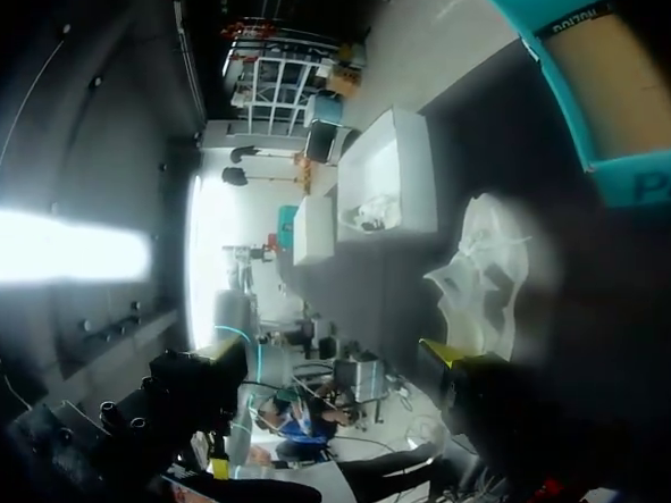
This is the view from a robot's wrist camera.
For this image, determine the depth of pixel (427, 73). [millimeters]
1412 mm from the camera.

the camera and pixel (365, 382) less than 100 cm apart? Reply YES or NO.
NO.

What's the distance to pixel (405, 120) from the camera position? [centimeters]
That's 46.9 cm.

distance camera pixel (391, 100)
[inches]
That's 76.7 in.

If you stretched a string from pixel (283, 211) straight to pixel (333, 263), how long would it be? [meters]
I'd say 0.956 m.

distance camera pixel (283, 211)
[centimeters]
The camera is 194.1 cm from pixel (283, 211).

